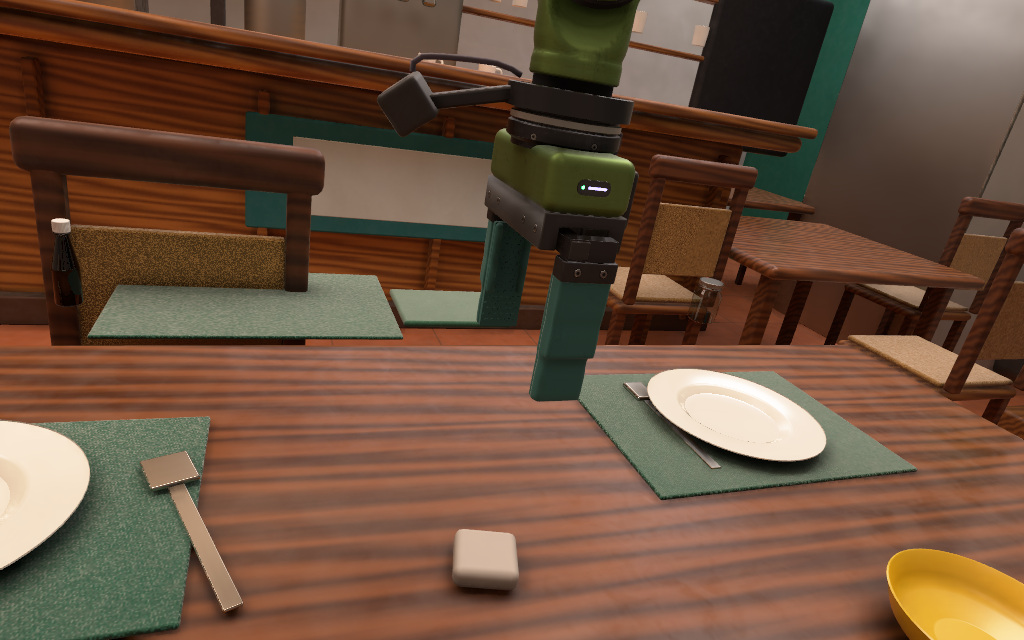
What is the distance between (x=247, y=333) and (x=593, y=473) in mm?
557

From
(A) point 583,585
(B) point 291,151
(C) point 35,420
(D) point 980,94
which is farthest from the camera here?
(D) point 980,94

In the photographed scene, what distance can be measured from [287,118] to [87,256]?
1.547 meters

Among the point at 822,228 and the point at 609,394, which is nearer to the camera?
the point at 609,394

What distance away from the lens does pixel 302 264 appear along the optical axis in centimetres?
110.0

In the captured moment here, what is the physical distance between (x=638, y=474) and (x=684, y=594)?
18.9cm

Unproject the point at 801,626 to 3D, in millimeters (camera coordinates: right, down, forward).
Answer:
(271, 287, 579)

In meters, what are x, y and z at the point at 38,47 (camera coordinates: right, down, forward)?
(-1.605, -0.923, 2.094)

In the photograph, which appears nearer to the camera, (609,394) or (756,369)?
(609,394)

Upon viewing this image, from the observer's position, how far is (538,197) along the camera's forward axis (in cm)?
31.6

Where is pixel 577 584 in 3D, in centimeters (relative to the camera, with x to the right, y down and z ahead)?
(6.2, 24.9, 58.2)

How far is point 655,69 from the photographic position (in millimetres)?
5276

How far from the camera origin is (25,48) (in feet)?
6.834

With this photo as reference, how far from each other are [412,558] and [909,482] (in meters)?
0.702

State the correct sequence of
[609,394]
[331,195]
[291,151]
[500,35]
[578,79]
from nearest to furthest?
[578,79] < [609,394] < [291,151] < [331,195] < [500,35]

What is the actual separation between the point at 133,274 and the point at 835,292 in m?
3.772

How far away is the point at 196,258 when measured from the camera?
3.433ft

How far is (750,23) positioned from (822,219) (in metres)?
1.301

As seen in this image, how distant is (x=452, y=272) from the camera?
2.941 m

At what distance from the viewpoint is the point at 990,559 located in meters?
0.723

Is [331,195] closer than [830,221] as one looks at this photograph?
Yes

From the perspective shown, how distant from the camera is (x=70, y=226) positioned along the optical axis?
3.183ft

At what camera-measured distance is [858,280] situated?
2.311 meters
